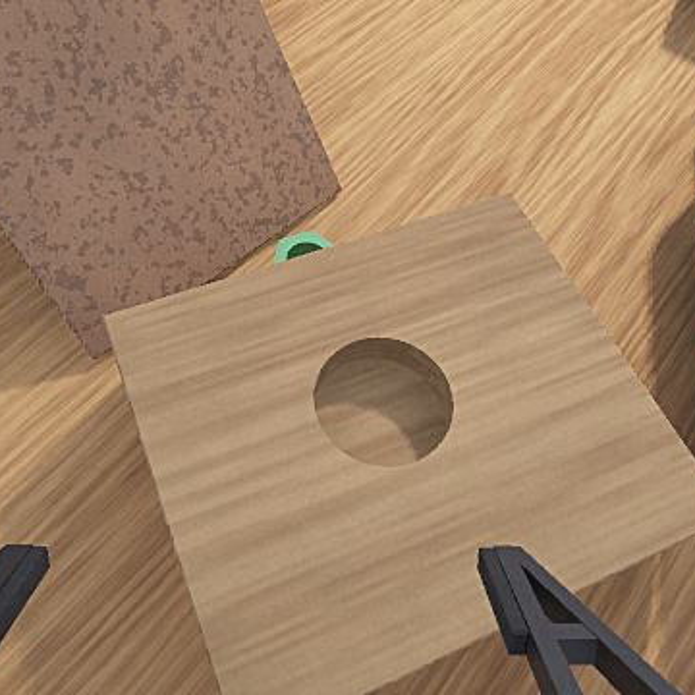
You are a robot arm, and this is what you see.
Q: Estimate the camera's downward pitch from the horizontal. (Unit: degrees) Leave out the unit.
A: 61
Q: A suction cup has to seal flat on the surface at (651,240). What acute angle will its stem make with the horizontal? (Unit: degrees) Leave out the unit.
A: 90
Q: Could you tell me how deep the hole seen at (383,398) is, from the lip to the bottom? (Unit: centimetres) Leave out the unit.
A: 1
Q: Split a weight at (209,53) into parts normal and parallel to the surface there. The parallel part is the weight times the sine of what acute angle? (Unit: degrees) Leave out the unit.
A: 48
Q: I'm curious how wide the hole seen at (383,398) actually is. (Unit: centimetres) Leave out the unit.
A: 3
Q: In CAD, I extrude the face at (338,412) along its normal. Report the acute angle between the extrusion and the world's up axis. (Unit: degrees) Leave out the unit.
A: 0
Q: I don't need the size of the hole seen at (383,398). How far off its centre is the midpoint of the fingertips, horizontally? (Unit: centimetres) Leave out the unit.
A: 5
